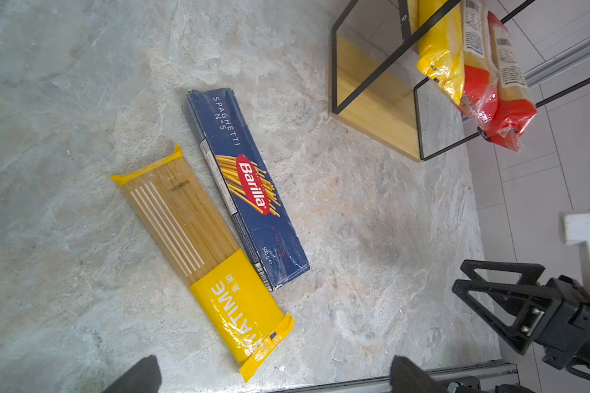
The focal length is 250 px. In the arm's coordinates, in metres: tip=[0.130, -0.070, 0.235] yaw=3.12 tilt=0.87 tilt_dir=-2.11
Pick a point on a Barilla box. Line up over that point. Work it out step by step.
Barilla box: pixel (240, 175)
Where the gripper would land: (177, 315)
Offset right in the picture ~ 0.058 m
Offset up in the picture ~ 0.166 m
Picture right, in the arm's axes = (cos(yaw), sin(yaw)) = (cos(3.12), sin(3.12)) = (-1.000, 0.022)
Picture up, in the arm's axes = (-sin(yaw), cos(yaw)) = (-0.022, -1.000)
Move = offset right * picture right + offset up * picture up = 0.058 * (-1.000, 0.022) + 0.166 * (-0.022, -1.000) = (-0.062, -0.165) m
Goal = tip + move = (0.130, -0.070) + (-0.062, -0.165) = (0.068, -0.235) m
Distance to move = sqrt((-0.062)**2 + (-0.165)**2) = 0.176 m
Already lined up (within 0.02 m)? 0.176 >= 0.02, so no
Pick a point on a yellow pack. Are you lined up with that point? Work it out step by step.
Yellow pack: pixel (174, 207)
Where the gripper would land: (177, 315)
Offset right in the picture ~ -0.018 m
Offset up in the picture ~ 0.115 m
Picture right, in the arm's axes = (cos(yaw), sin(yaw)) = (cos(3.12), sin(3.12)) = (-1.000, 0.022)
Picture up, in the arm's axes = (-sin(yaw), cos(yaw)) = (-0.022, -1.000)
Move = offset right * picture right + offset up * picture up = -0.018 * (-1.000, 0.022) + 0.115 * (-0.022, -1.000) = (0.015, -0.115) m
Goal = tip + move = (0.130, -0.070) + (0.015, -0.115) = (0.145, -0.185) m
Distance to move = sqrt(0.015**2 + (-0.115)**2) = 0.116 m
Lined up (within 0.02 m)? 0.116 >= 0.02, so no
